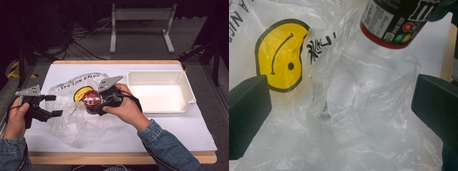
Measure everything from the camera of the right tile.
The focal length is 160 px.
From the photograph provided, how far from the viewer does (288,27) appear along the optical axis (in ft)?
0.727

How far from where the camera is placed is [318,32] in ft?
0.755

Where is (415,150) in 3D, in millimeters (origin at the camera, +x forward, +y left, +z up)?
(172, -77, -70)

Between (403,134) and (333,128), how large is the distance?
95 millimetres

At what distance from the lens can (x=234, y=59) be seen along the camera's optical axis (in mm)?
166

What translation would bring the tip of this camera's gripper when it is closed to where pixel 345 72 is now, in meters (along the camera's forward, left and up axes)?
(0.174, -0.002, 0.026)

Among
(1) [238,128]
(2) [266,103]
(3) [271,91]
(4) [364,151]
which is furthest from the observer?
(3) [271,91]

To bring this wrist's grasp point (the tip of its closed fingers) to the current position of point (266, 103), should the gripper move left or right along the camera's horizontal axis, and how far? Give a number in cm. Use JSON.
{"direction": "left", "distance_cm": 4.5}

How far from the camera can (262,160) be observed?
0.132m

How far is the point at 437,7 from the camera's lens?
0.147 metres

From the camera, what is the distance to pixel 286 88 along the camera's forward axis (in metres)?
0.210

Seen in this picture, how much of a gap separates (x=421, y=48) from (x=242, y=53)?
39.3cm

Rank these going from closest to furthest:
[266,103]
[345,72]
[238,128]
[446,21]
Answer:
[238,128] → [266,103] → [345,72] → [446,21]

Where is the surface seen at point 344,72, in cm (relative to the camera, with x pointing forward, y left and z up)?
(28.6, -0.1, 2.4)

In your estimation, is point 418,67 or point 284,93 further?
point 418,67

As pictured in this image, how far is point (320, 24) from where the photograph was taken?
23.3 cm

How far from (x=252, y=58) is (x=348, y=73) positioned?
6.22 inches

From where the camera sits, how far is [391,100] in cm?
19.1

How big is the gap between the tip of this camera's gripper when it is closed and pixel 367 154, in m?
0.074

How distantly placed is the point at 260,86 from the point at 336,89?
18.2 cm

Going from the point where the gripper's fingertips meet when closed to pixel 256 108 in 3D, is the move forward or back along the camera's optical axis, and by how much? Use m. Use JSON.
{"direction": "back", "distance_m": 0.035}

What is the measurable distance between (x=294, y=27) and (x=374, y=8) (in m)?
0.123

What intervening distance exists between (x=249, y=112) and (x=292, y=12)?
0.195m

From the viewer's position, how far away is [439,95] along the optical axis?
7.3 centimetres

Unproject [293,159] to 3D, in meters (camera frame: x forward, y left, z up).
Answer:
(0.132, 0.044, -0.065)

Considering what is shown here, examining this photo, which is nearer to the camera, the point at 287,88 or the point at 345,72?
the point at 287,88

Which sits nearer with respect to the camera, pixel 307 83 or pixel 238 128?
pixel 238 128
